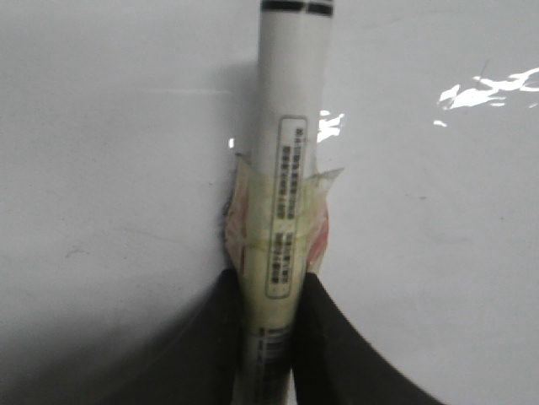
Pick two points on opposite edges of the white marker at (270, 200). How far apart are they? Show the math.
Real size: about 1.4 cm
Edges: (248, 199), (311, 204)
Size in the image = sqrt((311 - 248)^2 + (204 - 199)^2) = 63 px
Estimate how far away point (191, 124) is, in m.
0.113
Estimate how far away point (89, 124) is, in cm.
10.8
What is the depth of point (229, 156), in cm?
11.7
